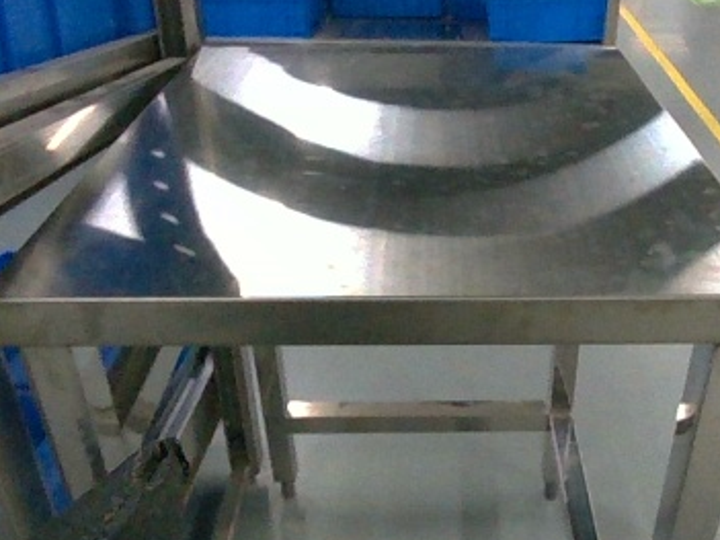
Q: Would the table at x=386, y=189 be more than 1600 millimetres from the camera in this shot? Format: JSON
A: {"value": false}
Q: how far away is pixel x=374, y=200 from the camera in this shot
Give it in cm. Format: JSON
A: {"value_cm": 67.8}
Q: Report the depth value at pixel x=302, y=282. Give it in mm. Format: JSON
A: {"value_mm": 563}
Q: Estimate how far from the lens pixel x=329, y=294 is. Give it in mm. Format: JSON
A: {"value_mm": 548}
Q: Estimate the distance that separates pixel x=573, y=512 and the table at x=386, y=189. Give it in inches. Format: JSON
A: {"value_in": 25.8}
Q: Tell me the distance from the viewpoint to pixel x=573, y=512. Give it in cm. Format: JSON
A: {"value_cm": 112.8}
